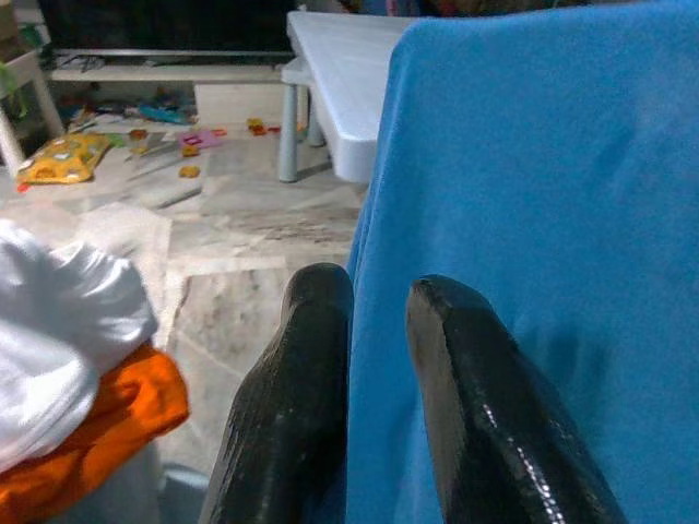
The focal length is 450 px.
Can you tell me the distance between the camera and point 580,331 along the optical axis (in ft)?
0.690

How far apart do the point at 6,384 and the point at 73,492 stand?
0.080 metres

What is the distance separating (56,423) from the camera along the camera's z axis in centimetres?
25.9

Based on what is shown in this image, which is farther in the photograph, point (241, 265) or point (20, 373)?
point (241, 265)

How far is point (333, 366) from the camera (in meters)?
0.064

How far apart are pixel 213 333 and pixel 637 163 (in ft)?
3.597

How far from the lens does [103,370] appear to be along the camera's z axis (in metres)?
0.330

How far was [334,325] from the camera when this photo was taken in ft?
0.235

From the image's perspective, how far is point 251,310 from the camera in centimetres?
122.5

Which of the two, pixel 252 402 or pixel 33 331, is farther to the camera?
pixel 33 331

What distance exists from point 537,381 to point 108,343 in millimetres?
360

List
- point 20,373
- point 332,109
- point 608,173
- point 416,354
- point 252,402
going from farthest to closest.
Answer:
1. point 332,109
2. point 20,373
3. point 608,173
4. point 416,354
5. point 252,402

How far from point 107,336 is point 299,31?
27.20 inches

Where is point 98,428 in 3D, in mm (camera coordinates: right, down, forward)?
(-171, 114, 295)

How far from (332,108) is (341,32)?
0.475 m

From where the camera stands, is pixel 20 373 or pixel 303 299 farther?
pixel 20 373

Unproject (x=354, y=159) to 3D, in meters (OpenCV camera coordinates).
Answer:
(0.002, -0.092, 0.408)

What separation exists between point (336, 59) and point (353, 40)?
0.152m

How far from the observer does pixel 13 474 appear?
0.251 m

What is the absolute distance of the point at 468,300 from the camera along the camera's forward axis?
0.081 m

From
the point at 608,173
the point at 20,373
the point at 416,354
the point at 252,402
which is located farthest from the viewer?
the point at 20,373

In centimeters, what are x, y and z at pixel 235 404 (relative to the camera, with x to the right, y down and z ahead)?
(-1.8, 2.2, 6.6)

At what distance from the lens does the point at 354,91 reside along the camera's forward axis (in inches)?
20.21
